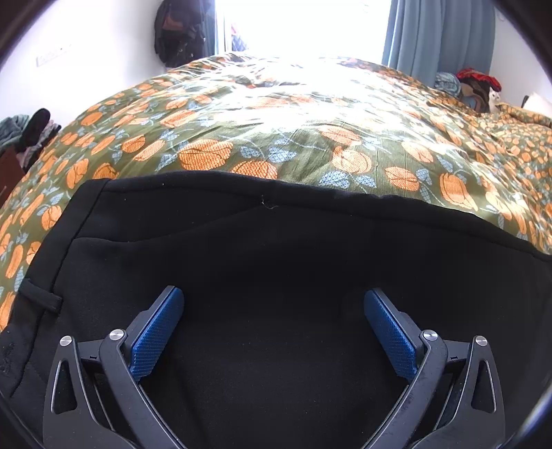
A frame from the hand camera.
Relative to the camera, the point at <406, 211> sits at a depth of 4.6 inches.
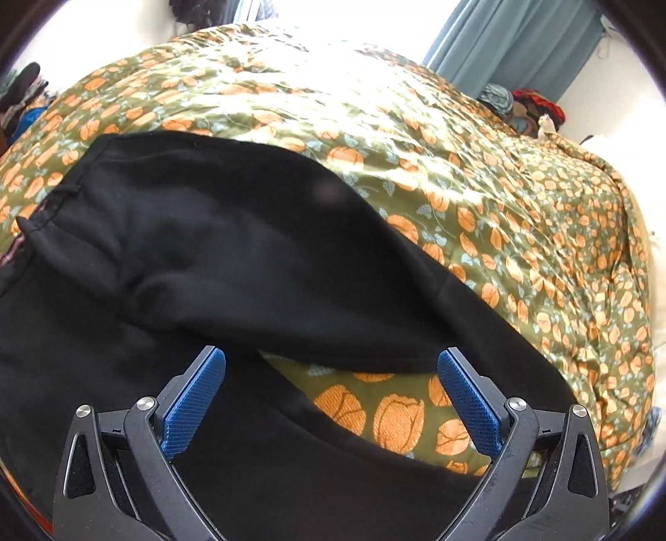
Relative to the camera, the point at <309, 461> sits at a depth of 5.3 inches.
